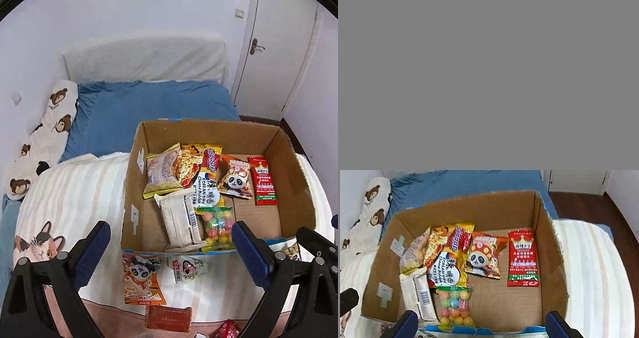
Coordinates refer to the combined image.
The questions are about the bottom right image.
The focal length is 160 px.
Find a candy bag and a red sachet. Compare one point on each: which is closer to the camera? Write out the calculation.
Candy bag: at (454, 307), depth: about 28.8 cm
Red sachet: at (522, 257), depth: about 32.0 cm
Comparison: 28.8 < 32.0
Answer: candy bag
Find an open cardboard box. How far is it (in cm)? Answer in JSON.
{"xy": [549, 256], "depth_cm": 25.4}
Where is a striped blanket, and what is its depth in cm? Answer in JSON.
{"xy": [593, 272], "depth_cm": 27.9}
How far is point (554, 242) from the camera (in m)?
0.23
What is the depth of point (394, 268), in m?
0.34
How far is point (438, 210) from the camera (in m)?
0.33
